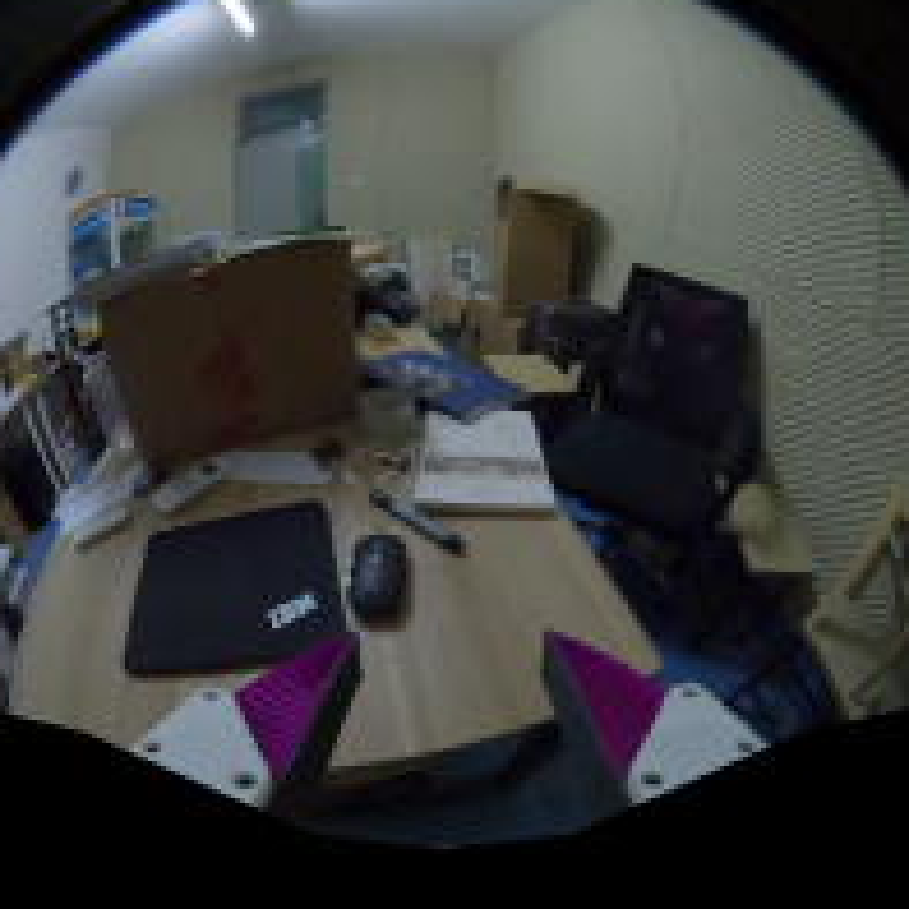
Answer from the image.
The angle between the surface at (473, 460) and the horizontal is 2°.
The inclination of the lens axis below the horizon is 34°.
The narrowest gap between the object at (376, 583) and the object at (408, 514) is 0.044 meters.
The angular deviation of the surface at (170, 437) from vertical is 2°.
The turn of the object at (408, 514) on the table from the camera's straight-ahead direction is 52°.
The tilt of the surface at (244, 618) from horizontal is 1°.
